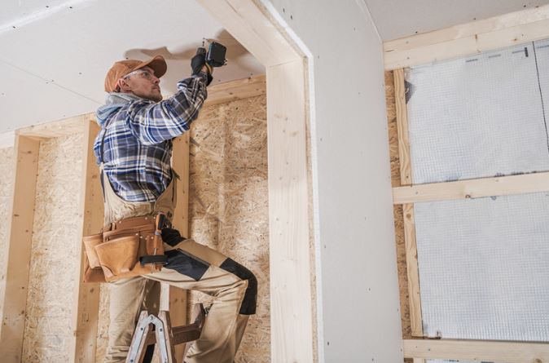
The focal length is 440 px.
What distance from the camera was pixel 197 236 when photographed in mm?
2900

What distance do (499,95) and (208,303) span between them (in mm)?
2057

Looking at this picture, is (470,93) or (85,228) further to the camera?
(85,228)

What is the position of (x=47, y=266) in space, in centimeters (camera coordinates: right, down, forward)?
(-176, 66, 342)

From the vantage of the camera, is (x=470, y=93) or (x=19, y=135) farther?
(x=19, y=135)

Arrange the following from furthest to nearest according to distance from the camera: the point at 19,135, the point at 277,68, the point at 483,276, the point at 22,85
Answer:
the point at 19,135, the point at 22,85, the point at 483,276, the point at 277,68

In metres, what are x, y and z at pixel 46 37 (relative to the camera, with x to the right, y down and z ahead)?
(-1.09, -0.69, 2.12)

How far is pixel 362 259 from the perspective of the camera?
188cm

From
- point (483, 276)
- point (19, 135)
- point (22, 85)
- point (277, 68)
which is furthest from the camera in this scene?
point (19, 135)

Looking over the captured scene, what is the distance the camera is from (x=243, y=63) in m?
2.56

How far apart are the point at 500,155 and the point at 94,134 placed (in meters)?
2.61

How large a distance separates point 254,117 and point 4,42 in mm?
1417

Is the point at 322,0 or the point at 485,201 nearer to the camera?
the point at 322,0

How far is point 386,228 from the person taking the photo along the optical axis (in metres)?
2.29

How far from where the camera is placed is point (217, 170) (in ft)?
9.59

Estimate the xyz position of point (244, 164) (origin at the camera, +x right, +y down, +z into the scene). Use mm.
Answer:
(-192, -110, 2846)

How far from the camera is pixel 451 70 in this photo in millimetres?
2434

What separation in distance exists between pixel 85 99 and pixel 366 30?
1.89 metres

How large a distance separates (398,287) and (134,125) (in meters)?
1.58

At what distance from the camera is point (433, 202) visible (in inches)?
92.7

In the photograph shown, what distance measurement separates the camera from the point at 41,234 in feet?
11.5

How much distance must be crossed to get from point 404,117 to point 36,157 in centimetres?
293

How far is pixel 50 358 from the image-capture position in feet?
10.7
